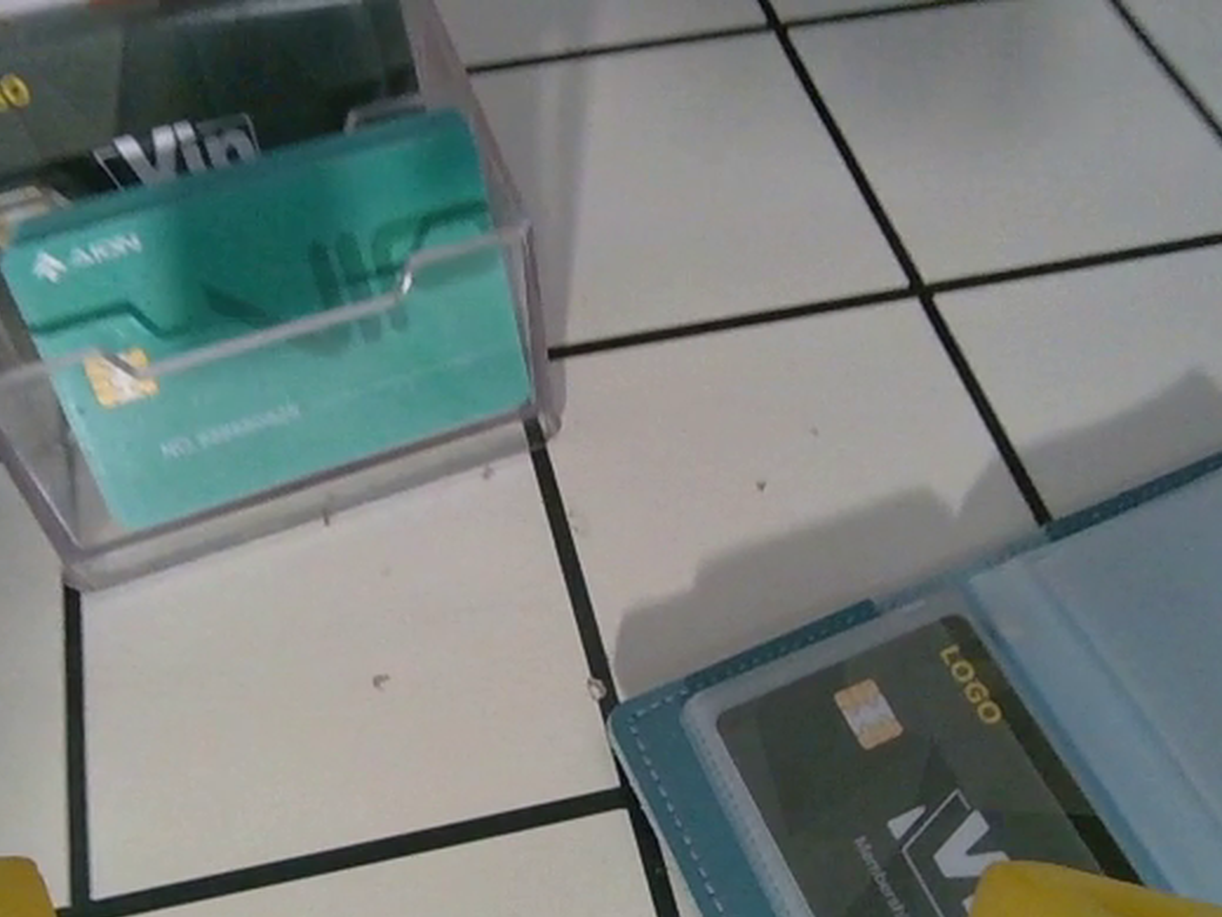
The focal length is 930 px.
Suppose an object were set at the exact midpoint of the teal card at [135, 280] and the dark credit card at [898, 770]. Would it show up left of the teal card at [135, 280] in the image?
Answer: no
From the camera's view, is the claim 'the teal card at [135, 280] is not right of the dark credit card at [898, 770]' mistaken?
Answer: no
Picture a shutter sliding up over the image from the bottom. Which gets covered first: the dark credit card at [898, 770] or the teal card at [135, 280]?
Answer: the dark credit card
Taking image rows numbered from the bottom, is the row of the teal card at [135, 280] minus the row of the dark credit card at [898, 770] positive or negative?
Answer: positive
